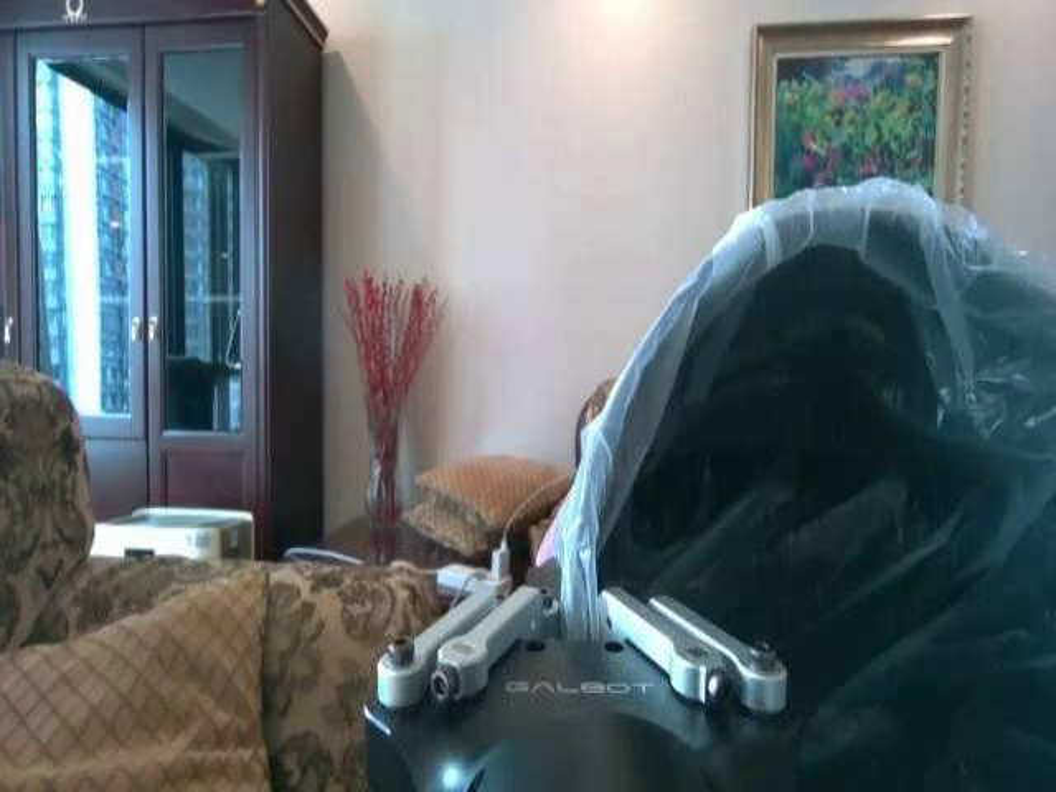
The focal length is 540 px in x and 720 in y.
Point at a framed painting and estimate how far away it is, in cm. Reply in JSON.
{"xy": [855, 99], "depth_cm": 207.7}
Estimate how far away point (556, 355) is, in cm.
221.1
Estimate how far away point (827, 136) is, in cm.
209.4
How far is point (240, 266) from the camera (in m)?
1.925
